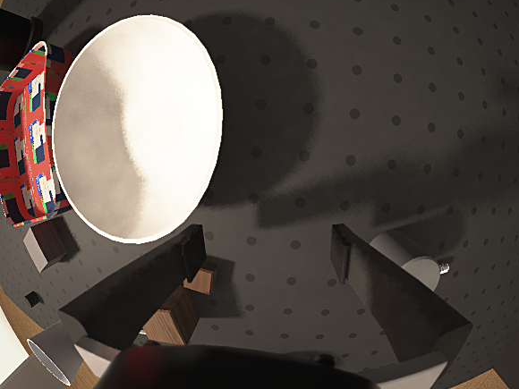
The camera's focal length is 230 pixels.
Question: does the gripper need to shift left to line up with the block at (204, 279)
1. Yes
2. No
Answer: 1

Question: does the gripper need to shift left to line up with the tray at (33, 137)
1. No
2. Yes
Answer: 2

Question: does the gripper need to shift left to line up with the cylinder
1. Yes
2. No
Answer: 2

Question: does the gripper need to shift left to line up with the block at (44, 245)
1. No
2. Yes
Answer: 2

Question: does the gripper need to shift left to line up with the bowl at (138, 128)
1. Yes
2. No
Answer: 1

Question: does the gripper need to shift left to line up with the cube at (174, 319)
1. No
2. Yes
Answer: 2

